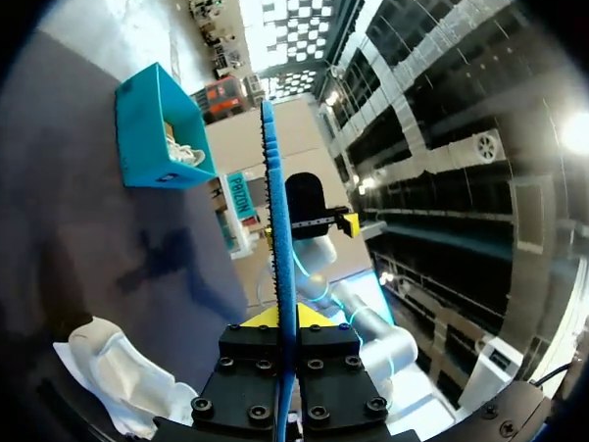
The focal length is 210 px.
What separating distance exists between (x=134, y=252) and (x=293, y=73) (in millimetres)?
8018

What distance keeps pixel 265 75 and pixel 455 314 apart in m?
9.619

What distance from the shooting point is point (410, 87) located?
12.016ft

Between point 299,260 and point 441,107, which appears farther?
point 441,107

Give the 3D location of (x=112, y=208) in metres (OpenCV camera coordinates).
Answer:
(-0.361, -0.028, 0.293)

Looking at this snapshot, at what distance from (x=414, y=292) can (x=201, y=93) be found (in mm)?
8105

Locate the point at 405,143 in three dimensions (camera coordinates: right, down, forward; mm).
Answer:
(3043, -2134, 4833)

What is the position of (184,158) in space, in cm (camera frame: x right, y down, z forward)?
(-30.9, -17.9, 50.9)

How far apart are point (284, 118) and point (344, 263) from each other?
1966mm

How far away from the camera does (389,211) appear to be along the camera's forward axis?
6461mm

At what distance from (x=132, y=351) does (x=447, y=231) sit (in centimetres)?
586.2

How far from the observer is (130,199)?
364 mm

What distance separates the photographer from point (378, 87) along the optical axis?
468.4 cm

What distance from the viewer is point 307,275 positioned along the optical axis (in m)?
0.545

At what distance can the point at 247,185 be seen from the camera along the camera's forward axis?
1883mm

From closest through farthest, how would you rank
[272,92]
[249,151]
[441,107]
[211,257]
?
1. [211,257]
2. [249,151]
3. [441,107]
4. [272,92]

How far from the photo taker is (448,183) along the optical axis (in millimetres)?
3936

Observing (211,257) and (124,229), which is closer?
(124,229)

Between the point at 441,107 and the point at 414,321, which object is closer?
the point at 441,107

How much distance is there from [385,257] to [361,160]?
358.0 cm

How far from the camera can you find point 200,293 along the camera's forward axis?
22.91 inches

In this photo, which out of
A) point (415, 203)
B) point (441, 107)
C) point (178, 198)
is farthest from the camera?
point (415, 203)

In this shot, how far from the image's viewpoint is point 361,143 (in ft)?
21.874
